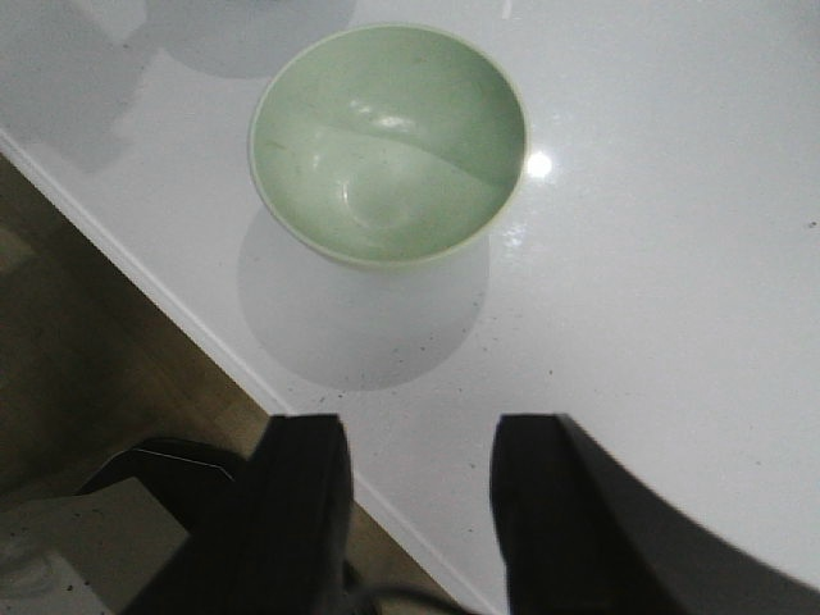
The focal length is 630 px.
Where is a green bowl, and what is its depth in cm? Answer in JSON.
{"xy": [388, 135], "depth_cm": 36.5}
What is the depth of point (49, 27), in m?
0.400
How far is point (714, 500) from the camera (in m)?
0.303
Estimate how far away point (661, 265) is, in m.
0.344
